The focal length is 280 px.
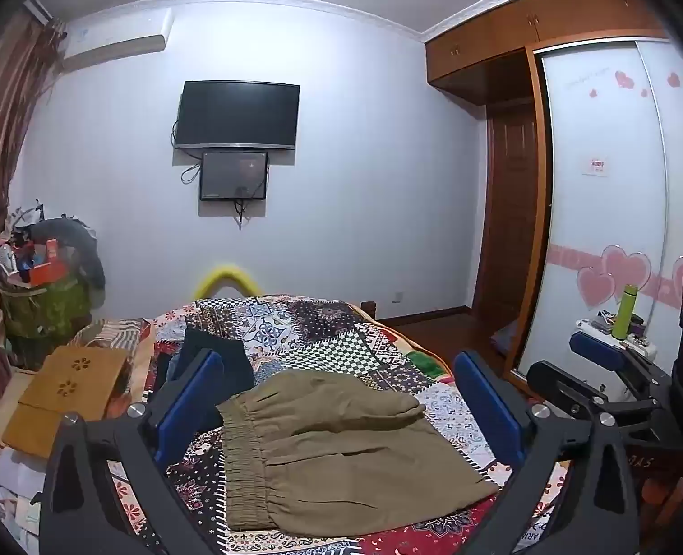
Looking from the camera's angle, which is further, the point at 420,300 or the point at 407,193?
the point at 420,300

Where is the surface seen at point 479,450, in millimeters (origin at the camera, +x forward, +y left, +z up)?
(374, -242, -304)

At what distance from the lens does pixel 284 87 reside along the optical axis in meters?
1.39

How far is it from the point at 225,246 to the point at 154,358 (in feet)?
3.50

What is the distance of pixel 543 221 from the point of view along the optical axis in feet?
3.73

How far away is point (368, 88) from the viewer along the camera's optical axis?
1.65m

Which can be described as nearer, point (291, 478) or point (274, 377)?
point (291, 478)

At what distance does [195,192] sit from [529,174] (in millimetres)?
2419

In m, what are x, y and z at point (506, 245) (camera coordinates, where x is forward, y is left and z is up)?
(2.051, -1.404, 0.265)

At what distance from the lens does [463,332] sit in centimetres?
214.6

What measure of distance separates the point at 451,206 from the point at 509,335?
117.0 centimetres

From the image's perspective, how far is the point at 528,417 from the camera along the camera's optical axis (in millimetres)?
69

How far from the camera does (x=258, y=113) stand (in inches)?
54.64

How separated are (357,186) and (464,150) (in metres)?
1.15

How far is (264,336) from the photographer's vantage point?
879mm

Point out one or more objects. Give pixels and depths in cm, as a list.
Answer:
- patchwork bedspread (337, 333): 90.2 cm
- olive-brown pants (337, 451): 34.6 cm

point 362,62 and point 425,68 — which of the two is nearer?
point 362,62

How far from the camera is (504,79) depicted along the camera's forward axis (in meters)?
1.39
